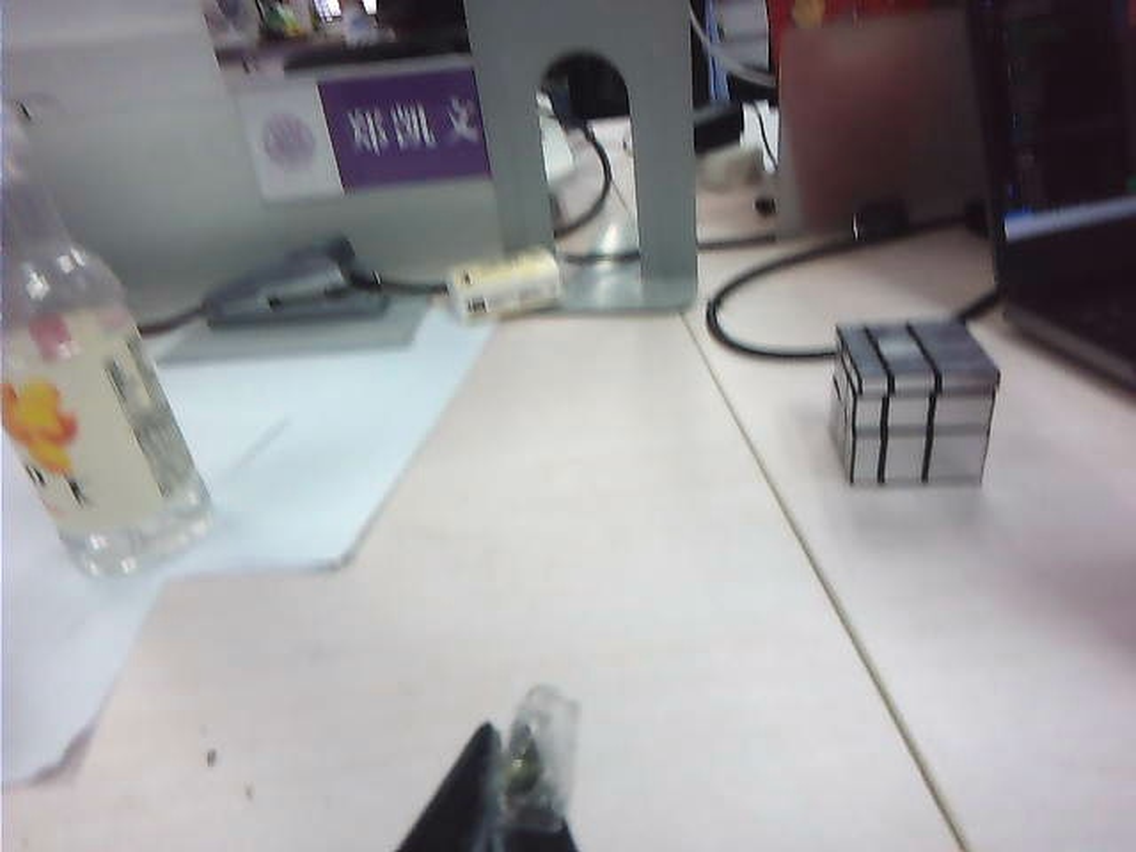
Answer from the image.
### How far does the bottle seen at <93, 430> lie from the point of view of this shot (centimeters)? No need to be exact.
Approximately 34 cm

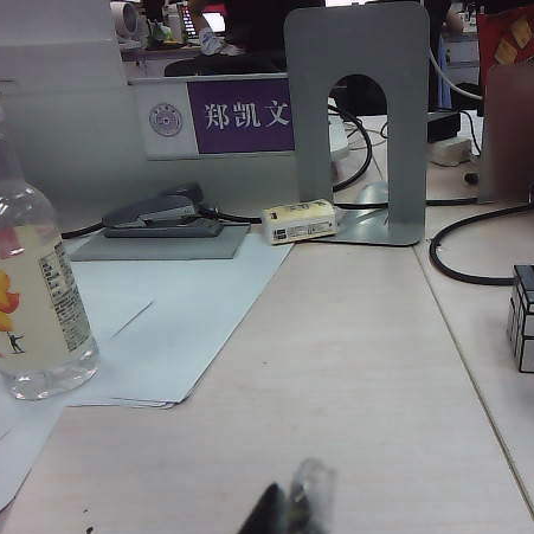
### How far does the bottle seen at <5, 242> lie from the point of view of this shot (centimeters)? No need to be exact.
Approximately 33 cm

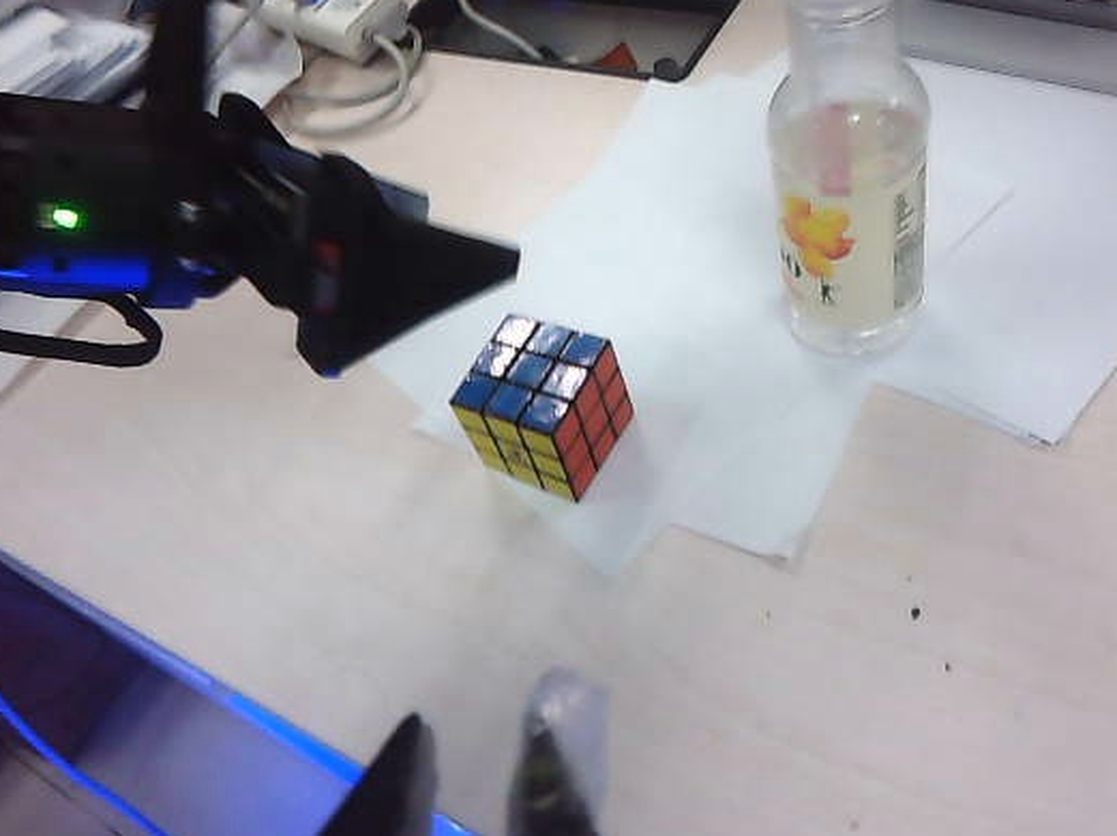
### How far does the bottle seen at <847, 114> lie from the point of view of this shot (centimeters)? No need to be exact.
Approximately 38 cm

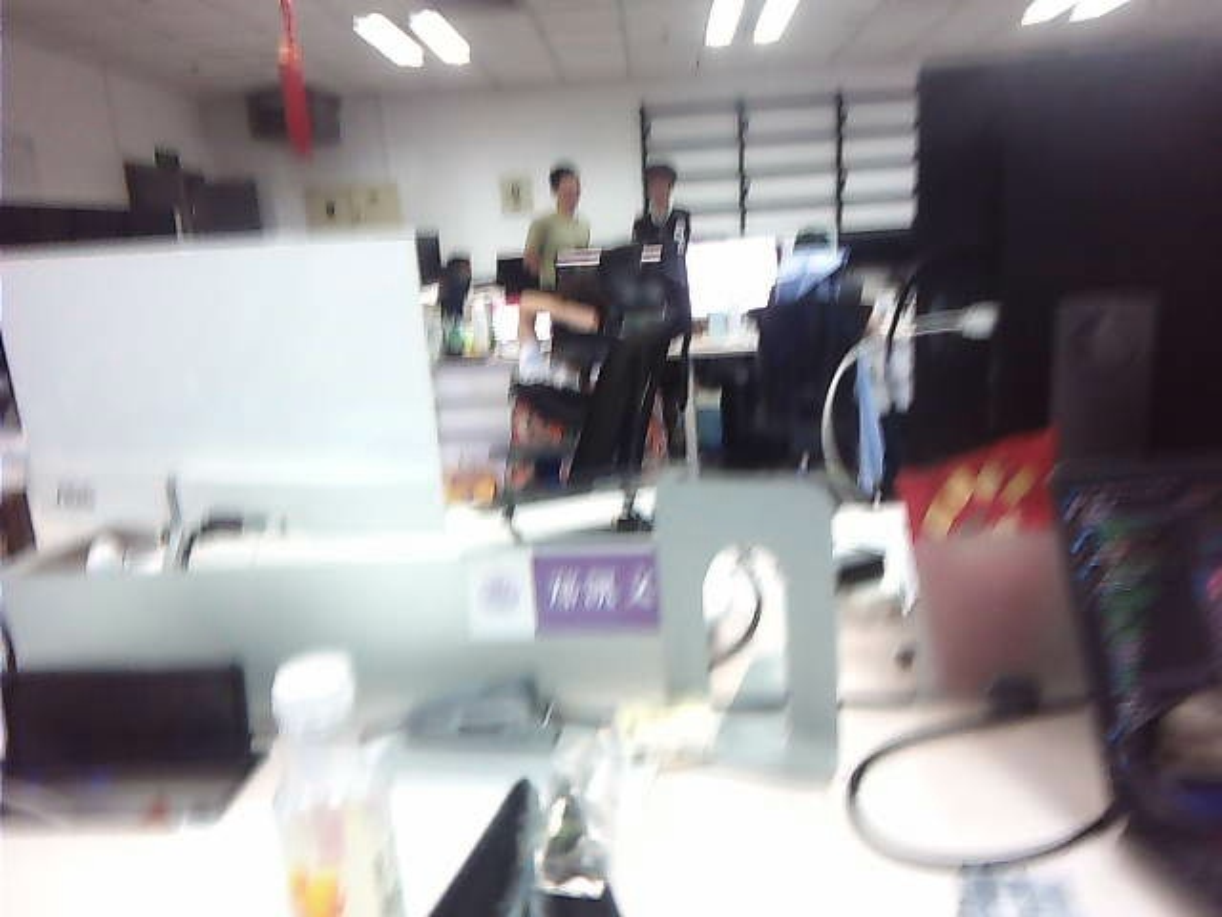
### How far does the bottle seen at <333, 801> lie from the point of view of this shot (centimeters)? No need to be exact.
Approximately 47 cm

